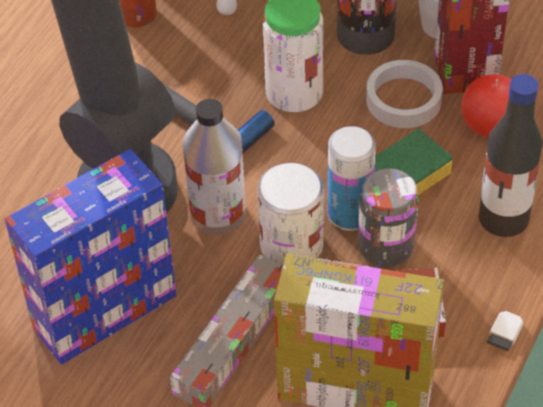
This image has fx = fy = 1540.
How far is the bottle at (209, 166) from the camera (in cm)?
176.0
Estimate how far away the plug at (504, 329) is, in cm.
165.4
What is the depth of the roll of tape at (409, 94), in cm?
191.0
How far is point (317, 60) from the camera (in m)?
1.88
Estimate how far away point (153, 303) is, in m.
1.75
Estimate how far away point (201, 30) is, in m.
2.04
